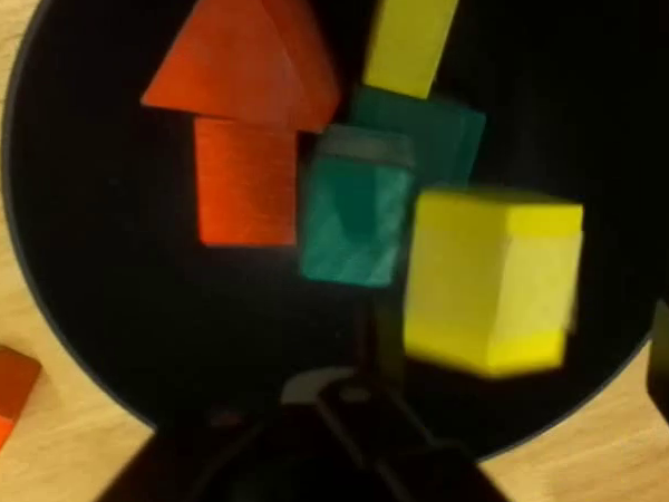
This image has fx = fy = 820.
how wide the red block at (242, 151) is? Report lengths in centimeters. 2.5
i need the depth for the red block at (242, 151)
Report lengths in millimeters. 212
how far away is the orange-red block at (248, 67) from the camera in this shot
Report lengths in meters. 0.198
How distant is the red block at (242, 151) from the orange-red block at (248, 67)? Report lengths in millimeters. 23
